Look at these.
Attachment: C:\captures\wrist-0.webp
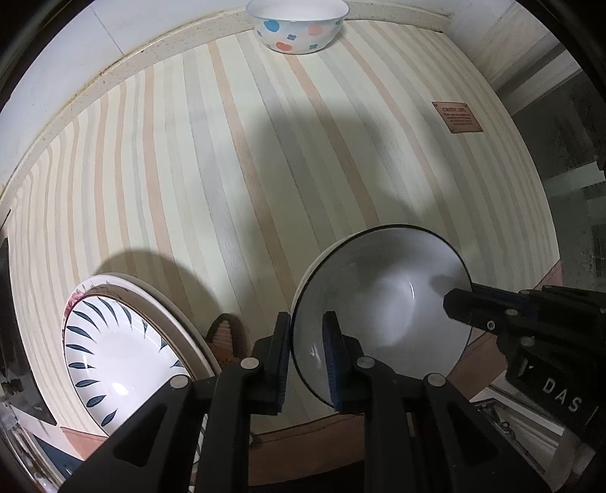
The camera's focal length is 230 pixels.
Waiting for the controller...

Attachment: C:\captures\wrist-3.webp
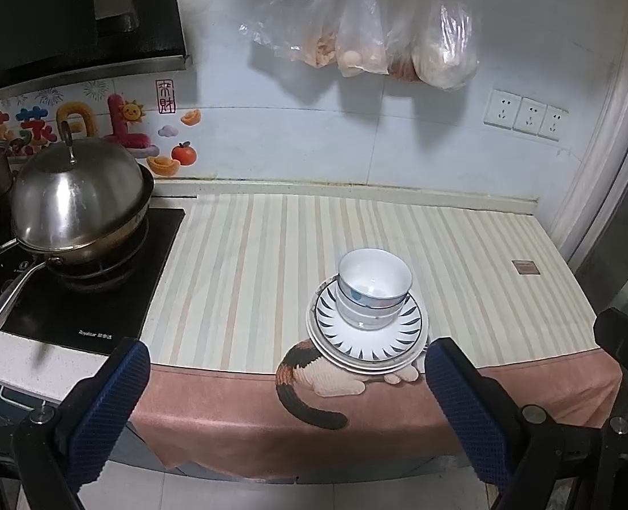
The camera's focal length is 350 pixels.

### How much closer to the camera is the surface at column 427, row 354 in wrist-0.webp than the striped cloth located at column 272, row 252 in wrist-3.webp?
55.4 cm

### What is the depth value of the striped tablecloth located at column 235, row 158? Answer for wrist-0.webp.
approximately 17.8 cm

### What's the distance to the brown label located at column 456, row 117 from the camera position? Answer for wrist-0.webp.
approximately 19.5 cm

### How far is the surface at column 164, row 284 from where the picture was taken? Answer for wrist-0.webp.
approximately 17.1 cm

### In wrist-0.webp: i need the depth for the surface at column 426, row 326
approximately 13.1 cm

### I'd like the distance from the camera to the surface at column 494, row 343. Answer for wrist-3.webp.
approximately 56.3 cm

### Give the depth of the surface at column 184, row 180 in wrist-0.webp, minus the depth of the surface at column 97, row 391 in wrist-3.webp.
9.7 cm

